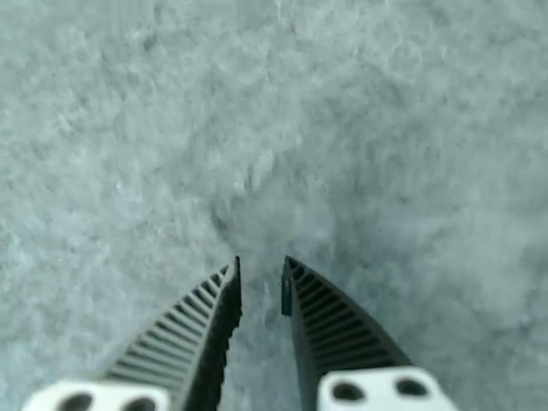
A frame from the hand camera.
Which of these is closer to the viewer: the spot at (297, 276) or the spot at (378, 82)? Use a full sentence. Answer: Looking at the spot at (297, 276) and the spot at (378, 82), the camera sits closer to the spot at (297, 276).
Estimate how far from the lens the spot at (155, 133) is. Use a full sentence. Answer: The camera is separated from the spot at (155, 133) by 6.8 inches.
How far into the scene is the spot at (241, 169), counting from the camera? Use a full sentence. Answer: The camera sees the spot at (241, 169) at a depth of 6.4 inches.
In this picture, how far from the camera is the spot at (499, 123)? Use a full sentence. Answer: Measured from the camera, the spot at (499, 123) is 5.9 inches away.
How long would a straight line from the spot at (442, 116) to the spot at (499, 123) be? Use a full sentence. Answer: As the crow flies, the spot at (442, 116) to the spot at (499, 123) is 0.8 inches.
